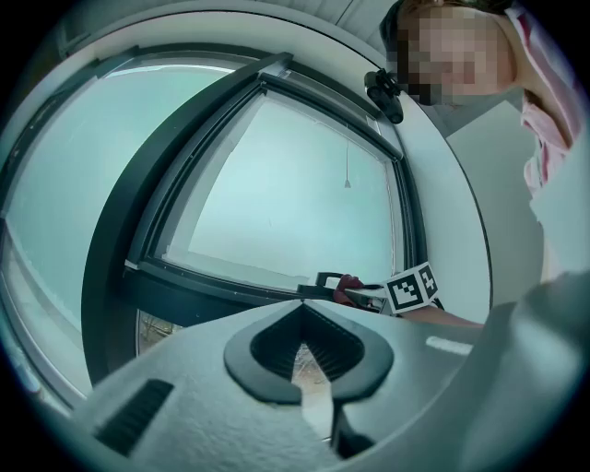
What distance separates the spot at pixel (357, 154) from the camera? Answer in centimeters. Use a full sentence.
The camera sees the spot at pixel (357, 154) at a depth of 60.9 centimeters.

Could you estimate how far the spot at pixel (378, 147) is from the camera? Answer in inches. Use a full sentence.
Looking through the camera, the spot at pixel (378, 147) is about 23.4 inches away.

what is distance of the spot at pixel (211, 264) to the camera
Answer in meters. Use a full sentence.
Along the camera's viewing axis, the spot at pixel (211, 264) is 0.291 meters out.

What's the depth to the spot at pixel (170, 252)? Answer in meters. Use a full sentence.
From where the picture was taken, the spot at pixel (170, 252) is about 0.257 meters away.

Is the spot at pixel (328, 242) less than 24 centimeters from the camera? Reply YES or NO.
NO.

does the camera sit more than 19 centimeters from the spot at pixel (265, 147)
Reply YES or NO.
YES.

